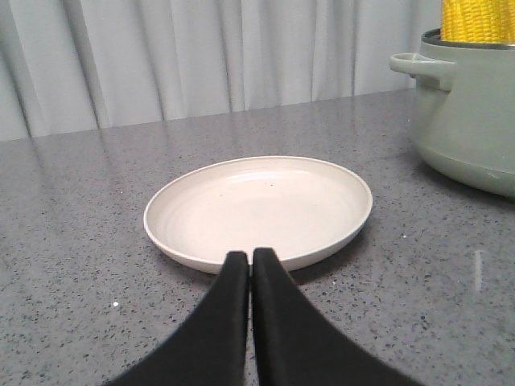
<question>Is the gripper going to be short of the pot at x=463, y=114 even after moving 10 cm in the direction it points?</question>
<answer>yep</answer>
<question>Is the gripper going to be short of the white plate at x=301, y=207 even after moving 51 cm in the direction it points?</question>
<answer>nope</answer>
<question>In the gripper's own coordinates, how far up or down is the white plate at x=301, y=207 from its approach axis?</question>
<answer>down by 8.1 cm</answer>
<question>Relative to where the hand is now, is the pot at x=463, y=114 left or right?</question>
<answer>right</answer>
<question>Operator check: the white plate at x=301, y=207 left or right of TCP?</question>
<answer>right</answer>
